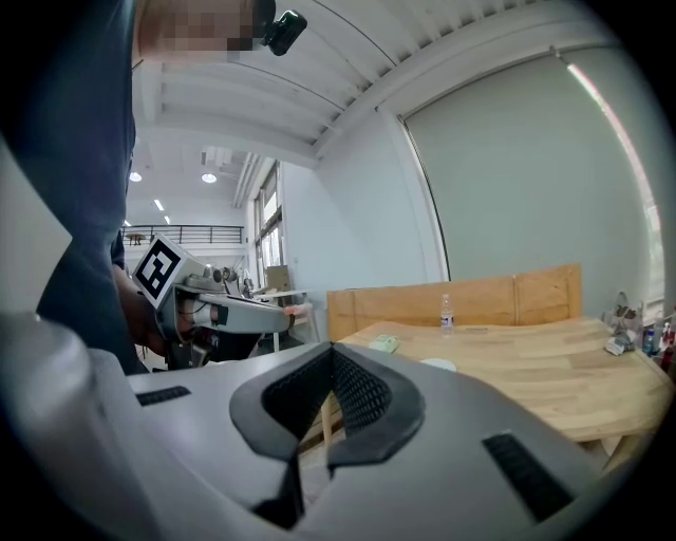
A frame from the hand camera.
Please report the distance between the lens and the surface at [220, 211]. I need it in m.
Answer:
5.98
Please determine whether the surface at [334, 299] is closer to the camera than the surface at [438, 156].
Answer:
No.
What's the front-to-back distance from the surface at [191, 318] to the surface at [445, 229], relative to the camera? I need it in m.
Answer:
0.94
